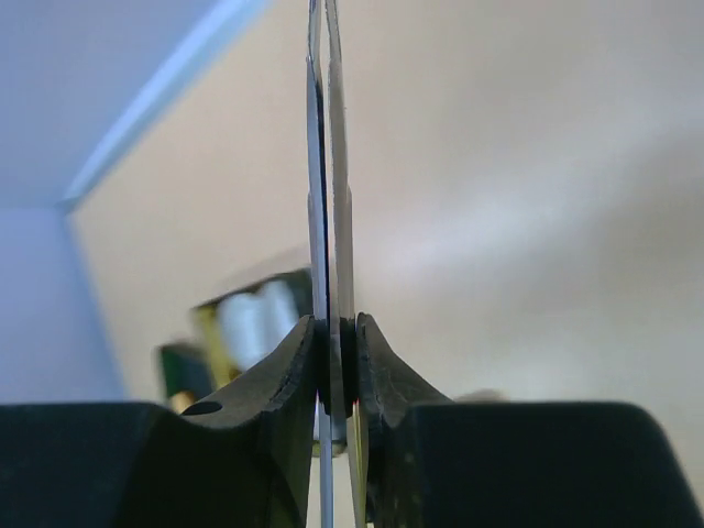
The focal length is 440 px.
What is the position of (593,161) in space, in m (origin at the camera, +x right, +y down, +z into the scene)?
(0.144, -0.064, 0.260)

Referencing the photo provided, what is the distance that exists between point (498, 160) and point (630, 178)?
0.262 feet

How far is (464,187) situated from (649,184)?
113 mm

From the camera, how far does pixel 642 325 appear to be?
0.855ft

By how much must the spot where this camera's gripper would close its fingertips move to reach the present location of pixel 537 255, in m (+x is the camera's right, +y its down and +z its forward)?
(0.129, -0.027, 0.143)

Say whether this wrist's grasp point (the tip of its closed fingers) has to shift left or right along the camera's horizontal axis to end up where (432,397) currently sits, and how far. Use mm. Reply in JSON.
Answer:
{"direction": "right", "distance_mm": 19}

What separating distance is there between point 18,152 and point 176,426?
29.78 inches

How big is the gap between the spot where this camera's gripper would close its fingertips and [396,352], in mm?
246

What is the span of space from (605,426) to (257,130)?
44.9cm

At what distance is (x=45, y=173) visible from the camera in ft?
2.30

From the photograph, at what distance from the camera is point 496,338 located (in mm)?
322

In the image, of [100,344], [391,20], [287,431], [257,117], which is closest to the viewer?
[287,431]

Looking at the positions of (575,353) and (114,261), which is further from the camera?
(114,261)

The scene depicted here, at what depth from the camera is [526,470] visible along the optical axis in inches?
1.21

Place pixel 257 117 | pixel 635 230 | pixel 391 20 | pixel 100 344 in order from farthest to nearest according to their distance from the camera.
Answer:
pixel 100 344 > pixel 257 117 > pixel 391 20 > pixel 635 230

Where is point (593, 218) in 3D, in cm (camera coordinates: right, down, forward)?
(14.7, -3.0, 26.6)

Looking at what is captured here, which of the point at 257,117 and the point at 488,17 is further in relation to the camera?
the point at 257,117

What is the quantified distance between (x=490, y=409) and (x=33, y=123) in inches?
27.37

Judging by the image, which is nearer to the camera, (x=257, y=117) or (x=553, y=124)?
(x=553, y=124)

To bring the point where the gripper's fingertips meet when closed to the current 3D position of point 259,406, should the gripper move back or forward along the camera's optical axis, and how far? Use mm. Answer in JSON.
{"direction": "back", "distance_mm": 75}

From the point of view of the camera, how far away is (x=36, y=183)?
2.384 ft

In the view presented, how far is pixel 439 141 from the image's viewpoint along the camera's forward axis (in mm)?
319

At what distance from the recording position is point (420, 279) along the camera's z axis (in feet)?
1.16

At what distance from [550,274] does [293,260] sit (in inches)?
9.79

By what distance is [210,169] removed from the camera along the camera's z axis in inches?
19.82

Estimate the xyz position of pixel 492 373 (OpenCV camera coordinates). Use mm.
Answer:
(105, 81, 330)

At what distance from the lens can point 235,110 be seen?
455 millimetres
